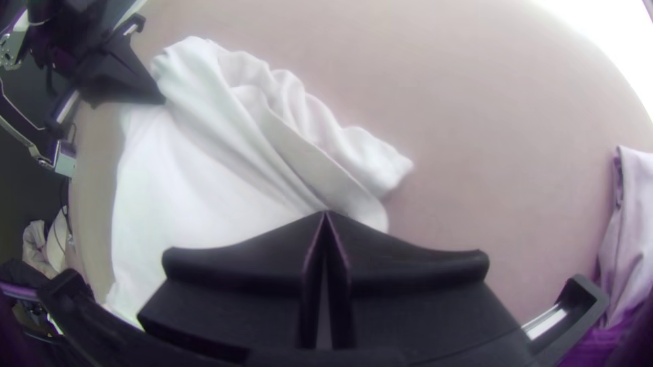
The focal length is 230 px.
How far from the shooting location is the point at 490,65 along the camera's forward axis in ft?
0.414

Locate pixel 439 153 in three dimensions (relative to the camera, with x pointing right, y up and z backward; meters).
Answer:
(0.064, 0.001, -0.123)

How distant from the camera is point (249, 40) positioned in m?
0.190

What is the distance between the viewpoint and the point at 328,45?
6.41 inches

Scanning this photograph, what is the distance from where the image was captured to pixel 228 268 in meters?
0.038

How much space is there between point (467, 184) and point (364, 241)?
85 mm

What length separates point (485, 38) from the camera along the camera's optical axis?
0.132 metres

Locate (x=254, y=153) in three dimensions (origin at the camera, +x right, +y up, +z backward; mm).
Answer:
(-38, 1, -120)

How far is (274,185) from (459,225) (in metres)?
0.102

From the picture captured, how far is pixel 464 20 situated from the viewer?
14.0 centimetres

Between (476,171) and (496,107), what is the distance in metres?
0.047

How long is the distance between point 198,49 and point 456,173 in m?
0.212

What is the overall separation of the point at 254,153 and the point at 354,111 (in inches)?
2.57

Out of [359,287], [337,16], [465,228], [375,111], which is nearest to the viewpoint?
[359,287]

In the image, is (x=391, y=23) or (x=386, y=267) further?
(x=391, y=23)

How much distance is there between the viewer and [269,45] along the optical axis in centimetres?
18.0

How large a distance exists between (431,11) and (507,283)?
20.2 cm

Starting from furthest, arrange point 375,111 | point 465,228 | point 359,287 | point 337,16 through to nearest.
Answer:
point 337,16 → point 375,111 → point 465,228 → point 359,287

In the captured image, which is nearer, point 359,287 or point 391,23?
point 359,287

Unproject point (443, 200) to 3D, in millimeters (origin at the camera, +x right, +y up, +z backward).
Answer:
(64, -24, -116)

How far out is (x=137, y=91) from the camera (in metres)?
0.152

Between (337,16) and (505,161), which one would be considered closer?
(505,161)

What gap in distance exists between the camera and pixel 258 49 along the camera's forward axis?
0.182 meters
